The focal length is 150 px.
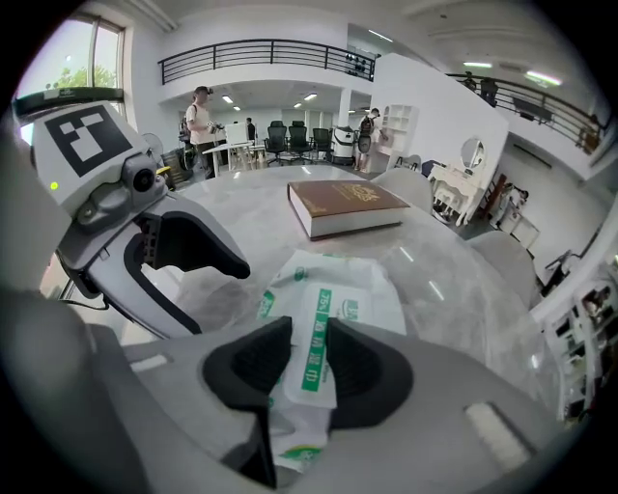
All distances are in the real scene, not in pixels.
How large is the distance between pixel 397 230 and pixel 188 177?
15.713 ft

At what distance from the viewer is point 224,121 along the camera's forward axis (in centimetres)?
418.8

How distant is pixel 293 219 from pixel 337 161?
452.1 cm

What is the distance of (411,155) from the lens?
2.750 meters

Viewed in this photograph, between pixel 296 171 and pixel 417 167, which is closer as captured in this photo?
pixel 296 171

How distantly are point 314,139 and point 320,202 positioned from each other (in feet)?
14.773

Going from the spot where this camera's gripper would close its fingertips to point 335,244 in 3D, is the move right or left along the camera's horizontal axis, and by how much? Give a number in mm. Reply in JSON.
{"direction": "right", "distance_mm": 48}

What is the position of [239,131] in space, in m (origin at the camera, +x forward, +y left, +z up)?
(1.501, 0.923, 1.491)

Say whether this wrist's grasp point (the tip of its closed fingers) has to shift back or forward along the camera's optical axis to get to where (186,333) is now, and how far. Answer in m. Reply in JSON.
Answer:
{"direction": "back", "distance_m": 0.041}

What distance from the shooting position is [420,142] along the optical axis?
97.44 inches

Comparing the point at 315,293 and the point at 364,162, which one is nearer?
the point at 315,293

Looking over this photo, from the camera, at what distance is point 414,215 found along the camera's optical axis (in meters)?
0.343

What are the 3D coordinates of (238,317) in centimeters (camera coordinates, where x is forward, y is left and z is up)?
(13.9, 7.8, -7.9)

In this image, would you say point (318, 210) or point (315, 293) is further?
point (318, 210)

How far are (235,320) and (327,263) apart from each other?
0.117 meters

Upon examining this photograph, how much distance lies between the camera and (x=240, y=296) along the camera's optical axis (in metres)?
0.158

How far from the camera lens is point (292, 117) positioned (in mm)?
4721

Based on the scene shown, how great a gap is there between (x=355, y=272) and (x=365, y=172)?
170.32 inches

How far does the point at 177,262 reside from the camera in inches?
5.47

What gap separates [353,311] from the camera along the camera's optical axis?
0.116 m

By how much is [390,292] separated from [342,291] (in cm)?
4.7

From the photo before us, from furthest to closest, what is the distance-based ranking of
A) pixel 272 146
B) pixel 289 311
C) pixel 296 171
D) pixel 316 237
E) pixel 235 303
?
pixel 272 146
pixel 296 171
pixel 316 237
pixel 235 303
pixel 289 311

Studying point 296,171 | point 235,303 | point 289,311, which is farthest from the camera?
point 296,171

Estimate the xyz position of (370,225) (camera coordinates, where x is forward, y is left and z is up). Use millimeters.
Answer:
(267, -116, 39)

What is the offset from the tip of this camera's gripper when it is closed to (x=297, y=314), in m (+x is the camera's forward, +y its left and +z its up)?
(0.010, 0.004, -0.006)

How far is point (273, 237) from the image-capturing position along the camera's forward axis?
9.44 inches

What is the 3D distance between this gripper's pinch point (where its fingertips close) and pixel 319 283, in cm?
3.5
